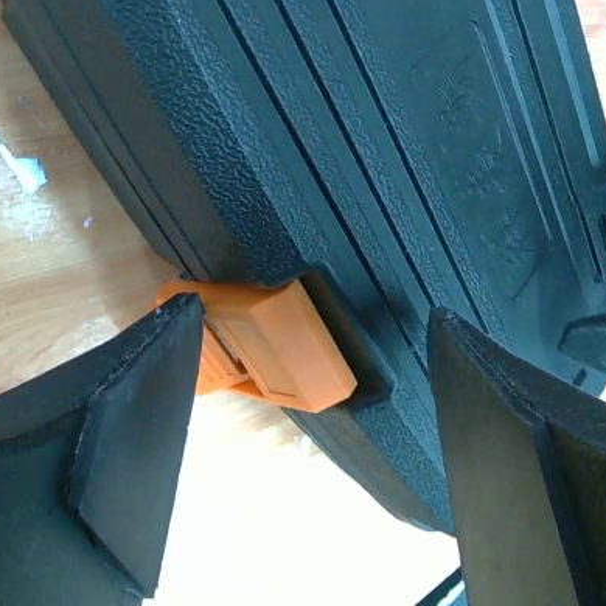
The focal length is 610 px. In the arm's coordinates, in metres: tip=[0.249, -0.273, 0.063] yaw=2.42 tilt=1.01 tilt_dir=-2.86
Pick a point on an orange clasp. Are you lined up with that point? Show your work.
Orange clasp: pixel (275, 345)
Spot straight below the gripper: (312, 314)
Gap right in the picture ~ -0.016 m
Gap up in the picture ~ -0.003 m
Picture right, in the arm's axes = (cos(yaw), sin(yaw)) = (cos(2.42), sin(2.42)) = (-0.751, 0.661)
Picture up, in the arm's axes = (-sin(yaw), cos(yaw)) = (-0.661, -0.751)
Move = gap right * picture right + gap up * picture up = -0.016 * (-0.751, 0.661) + (-0.003) * (-0.661, -0.751) = (0.014, -0.008) m
Goal = tip + move = (0.249, -0.273) + (0.014, -0.008) = (0.263, -0.281) m
Length of the move = sqrt(0.014**2 + (-0.008)**2) = 0.016 m
Lined up (within 0.02 m)? 0.016 < 0.02, so yes
